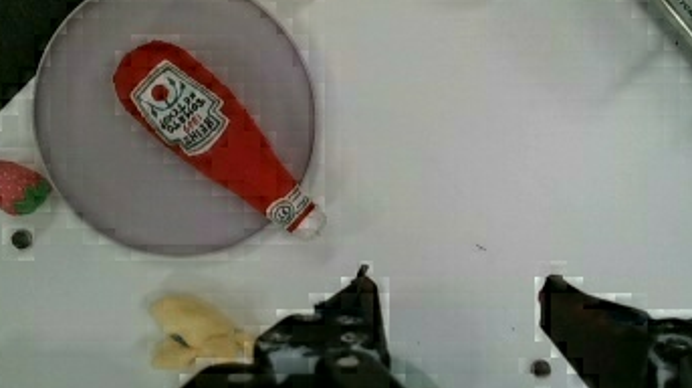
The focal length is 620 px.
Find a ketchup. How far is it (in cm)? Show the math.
Position in the image: (208, 130)
Endpoints: (199, 168), (247, 114)
Size in pixels = √((247 - 199)² + (168 - 114)²) = 72 px
Actual size ≈ 6.2 cm
Depth = focal length × actual size / size in pixels = 620 × 6.2 / 72 = 53.4 cm
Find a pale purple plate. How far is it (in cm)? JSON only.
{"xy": [95, 197], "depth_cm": 54.1}
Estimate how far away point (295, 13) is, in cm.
57.1
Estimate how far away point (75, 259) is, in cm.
56.2
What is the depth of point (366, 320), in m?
0.131
